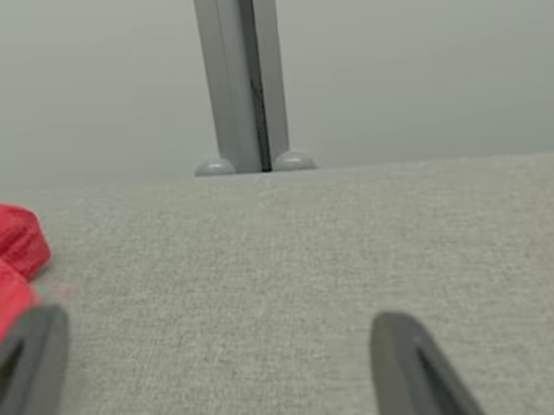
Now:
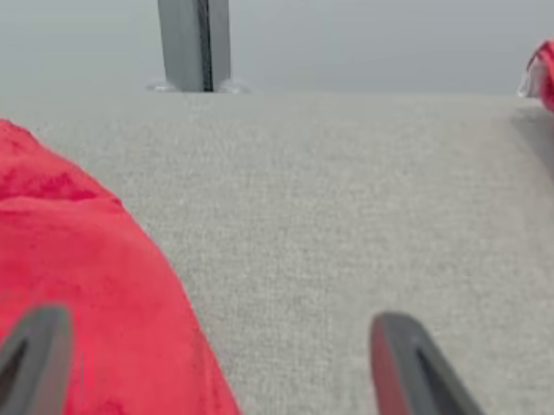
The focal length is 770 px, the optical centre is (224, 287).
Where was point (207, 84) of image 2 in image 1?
[265, 165]
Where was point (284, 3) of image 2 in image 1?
[342, 69]
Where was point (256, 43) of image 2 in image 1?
[314, 113]
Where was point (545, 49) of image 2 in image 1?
out of view
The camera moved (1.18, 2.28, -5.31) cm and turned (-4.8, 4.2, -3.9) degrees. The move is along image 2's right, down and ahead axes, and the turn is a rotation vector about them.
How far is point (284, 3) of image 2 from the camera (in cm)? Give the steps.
Same point in image 1: (342, 69)
Lens distortion: small
Corrected for the turn = (342, 69) rotated by (4.8, -4.2, 3.9) degrees = (304, 7)
Parallax in x = 304 − 284 = 20 px
Pixels from centre = 304 − 224 = 80 px
Depth = (focal length × move right − pixels from centre × move ahead) / parallax = (770 × 1.18 − 80 × (-5.31)) / 20 = (908.6 − (-424.8)) / 20 = 1333.4 / 20 = 66.7 cm
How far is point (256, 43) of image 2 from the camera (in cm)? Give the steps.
Same point in image 1: (314, 113)
Lens distortion: small
Corrected for the turn = (314, 113) rotated by (4.8, -4.2, 3.9) degrees = (273, 50)
Parallax in x = 273 − 256 = 17 px
Pixels from centre = 273 − 224 = 49 px
Depth = (focal length × move right − pixels from centre × move ahead) / parallax = (770 × 1.18 − 49 × (-5.31)) / 17 = (908.6 − (-260.19)) / 17 = 1168.79 / 17 = 68.8 cm
